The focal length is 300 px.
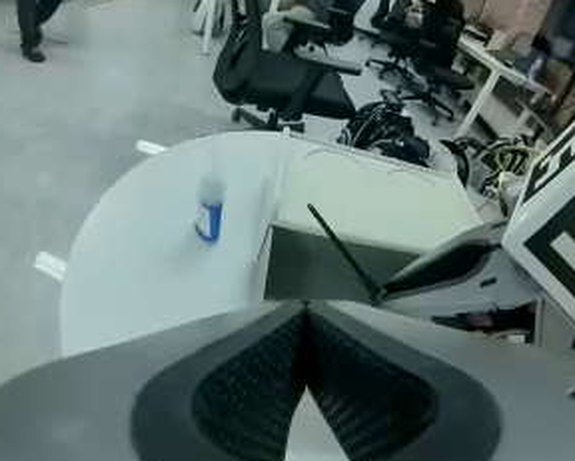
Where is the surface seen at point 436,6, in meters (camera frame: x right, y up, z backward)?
(1.420, 2.025, -2.123)

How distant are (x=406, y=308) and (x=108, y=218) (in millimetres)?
282

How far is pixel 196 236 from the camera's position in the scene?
309 mm

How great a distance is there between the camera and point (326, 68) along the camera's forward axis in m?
0.849

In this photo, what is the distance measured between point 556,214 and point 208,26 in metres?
2.596

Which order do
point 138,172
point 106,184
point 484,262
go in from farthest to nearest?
1. point 106,184
2. point 138,172
3. point 484,262

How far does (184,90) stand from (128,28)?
1.275 meters

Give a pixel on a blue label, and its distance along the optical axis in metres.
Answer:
(210, 210), 0.272 metres

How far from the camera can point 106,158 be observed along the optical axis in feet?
3.917

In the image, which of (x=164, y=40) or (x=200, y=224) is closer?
(x=200, y=224)

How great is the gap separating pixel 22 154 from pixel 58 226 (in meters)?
0.466

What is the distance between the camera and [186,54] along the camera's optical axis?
6.680 feet

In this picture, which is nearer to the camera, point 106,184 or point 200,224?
point 200,224

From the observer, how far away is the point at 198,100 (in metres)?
1.660

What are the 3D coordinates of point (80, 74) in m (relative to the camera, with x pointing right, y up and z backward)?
(-1.323, 0.908, -1.513)

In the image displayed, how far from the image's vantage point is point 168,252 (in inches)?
11.37

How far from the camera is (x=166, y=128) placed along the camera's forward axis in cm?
142.7

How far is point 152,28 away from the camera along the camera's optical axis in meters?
2.241
